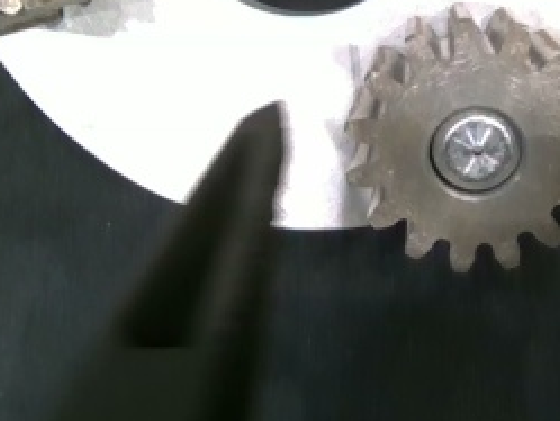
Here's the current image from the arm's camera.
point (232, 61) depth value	14.2 centimeters
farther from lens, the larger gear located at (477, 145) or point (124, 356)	The larger gear located at (477, 145)
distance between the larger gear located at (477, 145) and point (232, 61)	5.2 centimeters
